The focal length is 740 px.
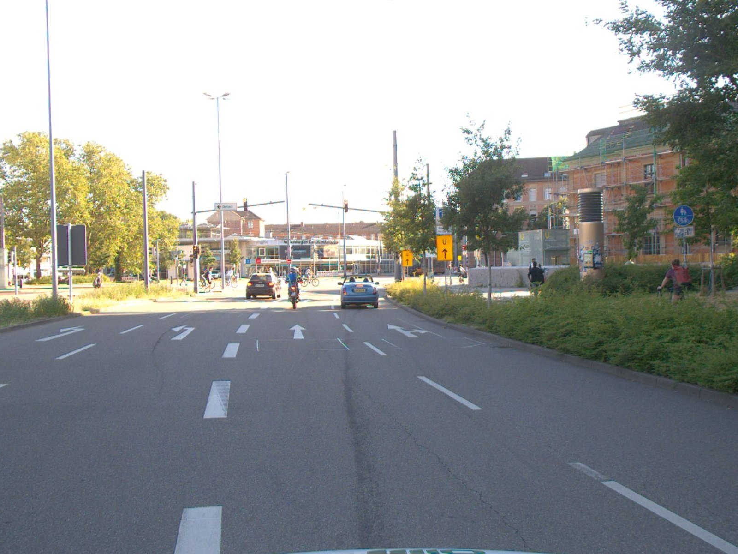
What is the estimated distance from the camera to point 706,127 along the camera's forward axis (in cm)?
922

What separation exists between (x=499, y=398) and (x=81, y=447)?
16.4 feet

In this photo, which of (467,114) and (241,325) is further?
(241,325)

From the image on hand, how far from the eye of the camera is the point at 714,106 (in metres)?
9.05

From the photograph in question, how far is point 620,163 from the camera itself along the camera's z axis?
212 ft

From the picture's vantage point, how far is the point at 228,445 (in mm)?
6681

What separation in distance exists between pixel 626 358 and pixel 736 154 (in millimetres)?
3757

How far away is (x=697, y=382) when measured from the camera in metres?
9.70

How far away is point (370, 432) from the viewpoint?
24.6 ft

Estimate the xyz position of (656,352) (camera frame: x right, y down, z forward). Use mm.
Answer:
(4184, 1053, 10763)

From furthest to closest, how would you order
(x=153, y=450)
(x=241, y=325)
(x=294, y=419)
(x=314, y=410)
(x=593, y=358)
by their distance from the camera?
(x=241, y=325) → (x=593, y=358) → (x=314, y=410) → (x=294, y=419) → (x=153, y=450)

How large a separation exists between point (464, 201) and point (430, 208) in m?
11.9

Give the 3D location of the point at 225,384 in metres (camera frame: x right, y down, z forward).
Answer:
(-2.02, 1.45, 10.60)

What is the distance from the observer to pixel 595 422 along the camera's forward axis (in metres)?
7.80

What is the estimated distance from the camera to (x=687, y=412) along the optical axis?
8296mm

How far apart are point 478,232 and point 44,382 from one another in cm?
1347

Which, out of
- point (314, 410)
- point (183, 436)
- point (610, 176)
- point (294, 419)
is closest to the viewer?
point (183, 436)

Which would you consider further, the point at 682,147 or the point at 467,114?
the point at 467,114

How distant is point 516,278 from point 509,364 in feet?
129

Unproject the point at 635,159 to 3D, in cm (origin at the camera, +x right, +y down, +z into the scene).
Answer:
(2288, -956, 6325)

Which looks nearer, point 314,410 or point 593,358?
point 314,410

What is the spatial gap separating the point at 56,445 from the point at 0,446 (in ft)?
1.69

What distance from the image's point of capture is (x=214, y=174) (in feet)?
165
